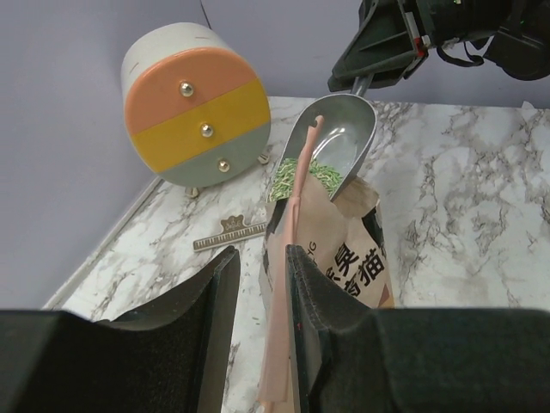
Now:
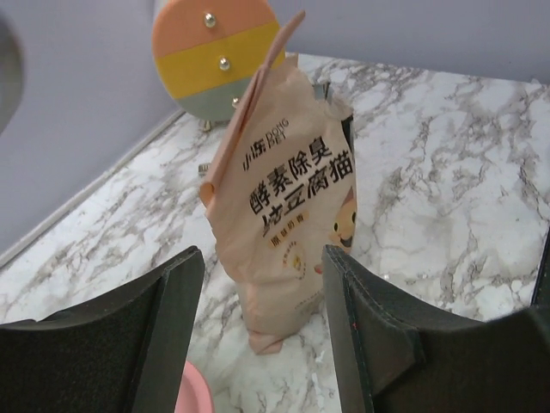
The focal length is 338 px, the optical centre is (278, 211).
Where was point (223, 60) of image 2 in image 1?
[205, 127]
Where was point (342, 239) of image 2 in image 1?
hidden
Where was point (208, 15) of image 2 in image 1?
[184, 85]
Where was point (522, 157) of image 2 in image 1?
[540, 195]
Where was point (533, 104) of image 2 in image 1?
[534, 132]
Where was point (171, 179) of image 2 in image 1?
[164, 260]
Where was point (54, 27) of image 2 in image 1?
[12, 117]
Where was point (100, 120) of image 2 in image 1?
[75, 204]
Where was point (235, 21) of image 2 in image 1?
[214, 85]
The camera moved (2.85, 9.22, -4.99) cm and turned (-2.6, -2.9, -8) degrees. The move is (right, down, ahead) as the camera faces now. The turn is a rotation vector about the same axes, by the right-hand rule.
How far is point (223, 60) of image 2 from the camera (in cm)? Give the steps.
Match in image 1: (205, 127)
Lens distortion: small
With the camera's turn undone = (205, 127) rotated by (2.6, 2.9, 8) degrees = (235, 103)
Shift in y = 103 - 60 = 43 px
Pixels from centre = 103 - 211 = -108 px
Depth = (focal length · move down - pixels from centre · move ahead) / shift = (338 · 9.22 - (-108) · (-4.99)) / 43 = (3116.36 - 538.92) / 43 = 2577.44 / 43 = 59.9 cm
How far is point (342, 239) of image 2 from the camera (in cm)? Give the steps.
Match in image 1: hidden, so can't triangulate
Depth by eye ≈ 35.8 cm
